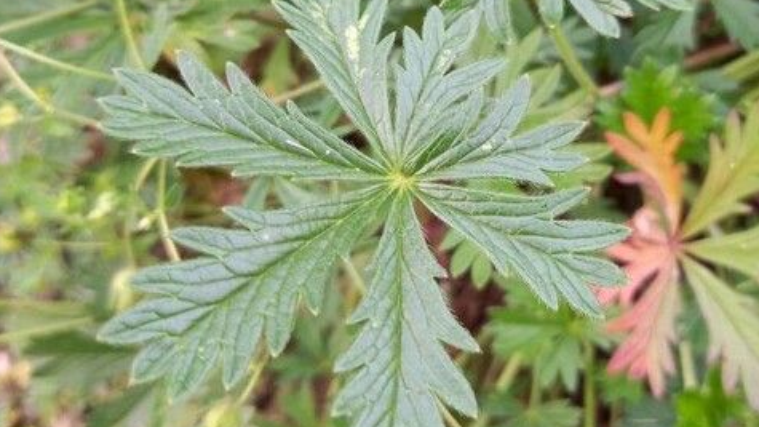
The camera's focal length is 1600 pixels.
How far from the camera would you say the clustered leaf rosette at column 374, row 195 is? A rough figure will do.
254 mm from the camera.

How far is the spot at column 403, row 10 from me, looking through this camera? A rough figure will do.
Close to 324 mm.

distance camera the pink-tinged leaf at column 646, row 303
A rough figure will do.
The depth is 289 mm.

